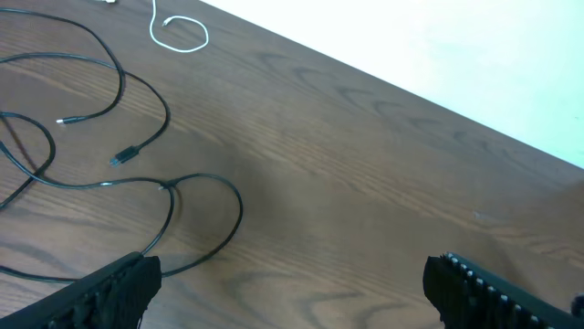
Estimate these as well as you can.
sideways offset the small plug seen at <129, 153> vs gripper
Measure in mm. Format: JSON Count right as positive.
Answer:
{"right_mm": -250}
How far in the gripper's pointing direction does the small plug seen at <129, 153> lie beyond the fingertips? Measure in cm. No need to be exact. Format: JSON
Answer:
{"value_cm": 34}
